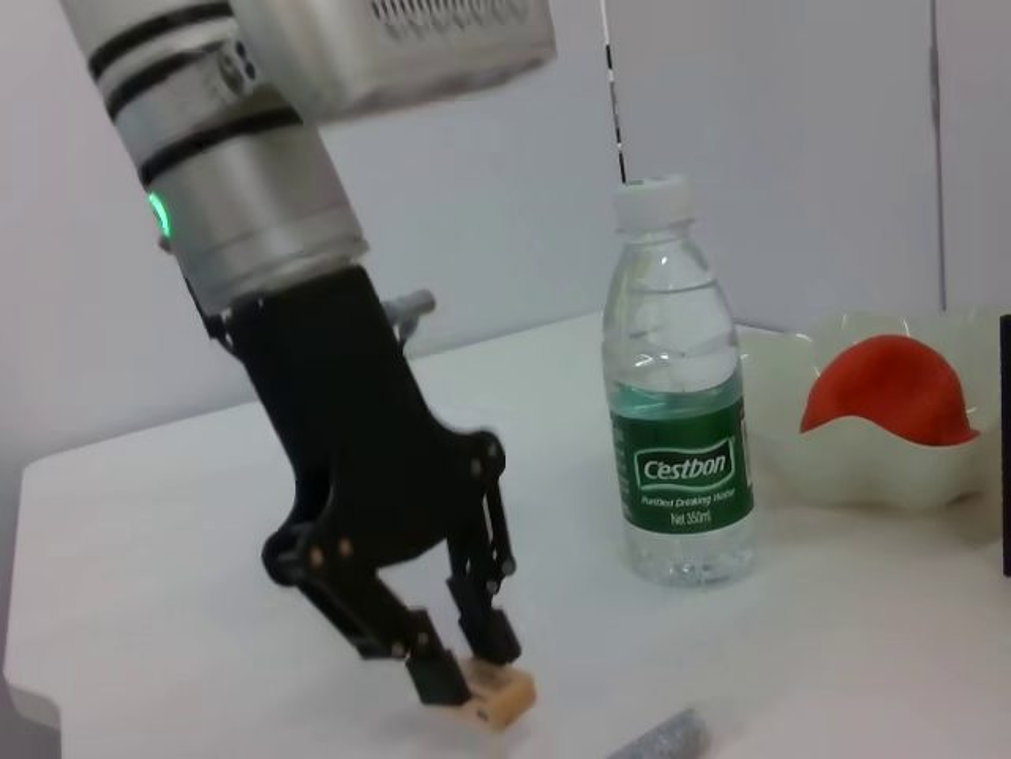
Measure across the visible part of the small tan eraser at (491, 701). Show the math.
Actual span ≈ 2.1 cm
Opposite edges: (484, 725), (503, 667)
Span in the image = √((503 - 484)² + (725 - 667)²) = 61 px
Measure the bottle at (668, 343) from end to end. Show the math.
Actual span ≈ 17.5 cm
Opposite edges: (647, 182), (701, 583)
Span in the image = √((701 - 647)² + (583 - 182)²) = 405 px
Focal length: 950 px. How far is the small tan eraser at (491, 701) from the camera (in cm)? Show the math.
Distance from the camera = focal length × actual span / span in the image = 950 × 2.1 / 61 = 32.7 cm
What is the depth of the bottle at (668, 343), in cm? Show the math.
Distance from the camera = focal length × actual span / span in the image = 950 × 17.5 / 405 = 41.0 cm
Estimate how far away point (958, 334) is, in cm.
56.3
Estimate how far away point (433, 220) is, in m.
0.929
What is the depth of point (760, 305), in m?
0.854
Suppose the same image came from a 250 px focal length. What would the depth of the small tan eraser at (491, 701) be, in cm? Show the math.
Distance from the camera = focal length × actual span / span in the image = 250 × 2.1 / 61 = 8.6 cm
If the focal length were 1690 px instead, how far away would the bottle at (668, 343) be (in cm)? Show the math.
Distance from the camera = focal length × actual span / span in the image = 1690 × 17.5 / 405 = 73.0 cm
